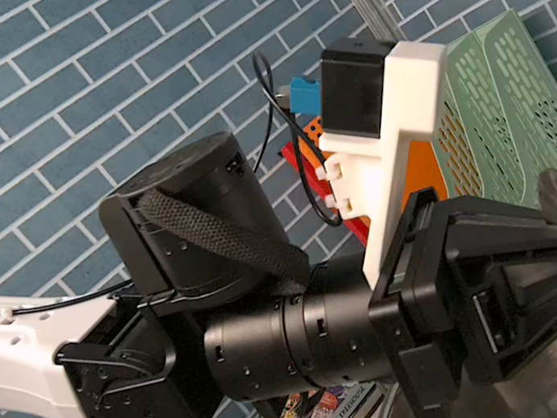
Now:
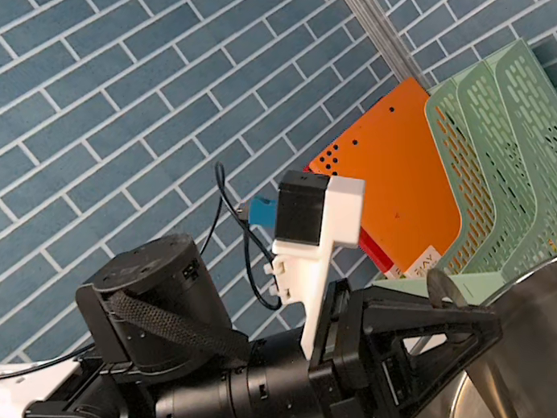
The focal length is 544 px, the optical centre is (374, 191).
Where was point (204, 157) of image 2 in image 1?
[184, 132]
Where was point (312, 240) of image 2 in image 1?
moved
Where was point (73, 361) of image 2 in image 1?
moved
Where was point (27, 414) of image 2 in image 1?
moved
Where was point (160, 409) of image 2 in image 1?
moved
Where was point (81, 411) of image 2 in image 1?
moved
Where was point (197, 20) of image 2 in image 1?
out of view
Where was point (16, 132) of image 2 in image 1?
out of view
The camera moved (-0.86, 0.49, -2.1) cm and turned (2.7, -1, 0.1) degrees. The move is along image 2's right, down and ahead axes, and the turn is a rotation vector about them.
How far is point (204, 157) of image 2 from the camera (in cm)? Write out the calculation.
Match in image 1: (184, 132)
Lens distortion: small
With the camera's turn undone = (184, 132) rotated by (-2.7, 1, -0.1) degrees = (195, 158)
Parallax in x = 195 - 204 = -9 px, too small to triangulate
Depth by eye ≈ 83.6 cm
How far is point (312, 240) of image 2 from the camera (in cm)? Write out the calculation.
Match in image 1: it moved, so can't triangulate
Depth by eye ≈ 30.6 cm
